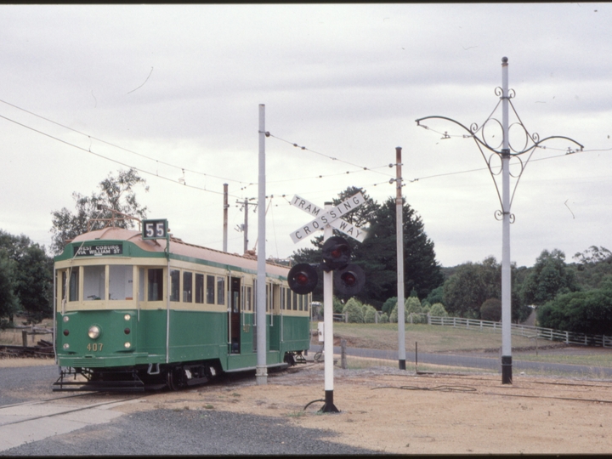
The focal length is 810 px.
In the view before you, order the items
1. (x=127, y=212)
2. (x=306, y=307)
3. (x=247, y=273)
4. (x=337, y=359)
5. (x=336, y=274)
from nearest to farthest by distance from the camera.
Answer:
1. (x=336, y=274)
2. (x=247, y=273)
3. (x=306, y=307)
4. (x=337, y=359)
5. (x=127, y=212)

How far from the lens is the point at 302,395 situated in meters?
16.1

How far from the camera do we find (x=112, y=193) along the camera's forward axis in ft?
127

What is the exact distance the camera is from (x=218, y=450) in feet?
30.2

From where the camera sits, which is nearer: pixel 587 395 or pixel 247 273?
pixel 587 395

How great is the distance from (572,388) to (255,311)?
7841 mm

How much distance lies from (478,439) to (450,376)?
471 inches

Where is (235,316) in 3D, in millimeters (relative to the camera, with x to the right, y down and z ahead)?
(-1723, 2141, 19871)

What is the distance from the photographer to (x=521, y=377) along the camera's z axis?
21762mm

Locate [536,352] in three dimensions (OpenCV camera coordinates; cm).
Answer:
(1222, 651, 4287)

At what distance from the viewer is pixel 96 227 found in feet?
129

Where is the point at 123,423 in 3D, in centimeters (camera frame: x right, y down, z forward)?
(-254, 270, 1124)

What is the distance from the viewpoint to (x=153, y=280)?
15.9 meters

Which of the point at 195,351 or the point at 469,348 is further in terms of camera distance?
the point at 469,348

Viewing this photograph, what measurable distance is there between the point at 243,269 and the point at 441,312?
1714 inches

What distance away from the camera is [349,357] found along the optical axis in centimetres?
3469

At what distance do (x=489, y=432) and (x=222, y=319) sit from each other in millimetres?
9098

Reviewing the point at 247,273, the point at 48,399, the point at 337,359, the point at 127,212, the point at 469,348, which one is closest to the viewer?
the point at 48,399

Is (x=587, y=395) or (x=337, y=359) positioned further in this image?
(x=337, y=359)

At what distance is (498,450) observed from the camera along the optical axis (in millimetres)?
9278

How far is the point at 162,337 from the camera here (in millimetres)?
15799

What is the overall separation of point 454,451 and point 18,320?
1939 inches

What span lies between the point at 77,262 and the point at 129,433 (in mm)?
6007
